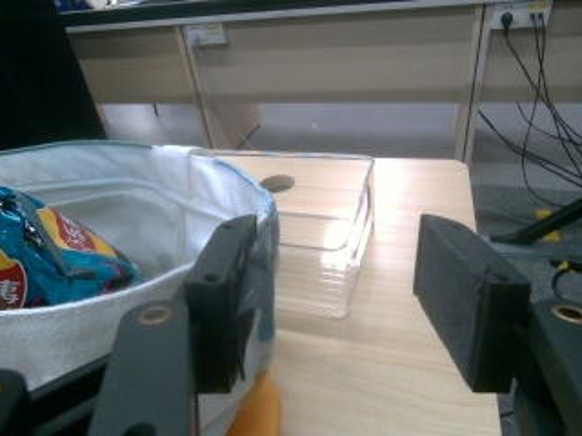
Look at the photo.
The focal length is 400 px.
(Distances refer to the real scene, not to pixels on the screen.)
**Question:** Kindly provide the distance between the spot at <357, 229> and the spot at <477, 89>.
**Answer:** roughly 1.39 m

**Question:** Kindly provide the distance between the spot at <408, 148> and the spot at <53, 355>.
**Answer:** roughly 2.03 m

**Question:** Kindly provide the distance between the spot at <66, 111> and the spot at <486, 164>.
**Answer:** roughly 1.74 m

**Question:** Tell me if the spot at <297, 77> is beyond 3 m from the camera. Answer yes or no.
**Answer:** no

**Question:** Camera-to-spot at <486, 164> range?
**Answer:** roughly 1.75 m

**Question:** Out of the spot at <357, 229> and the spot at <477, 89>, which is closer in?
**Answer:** the spot at <357, 229>

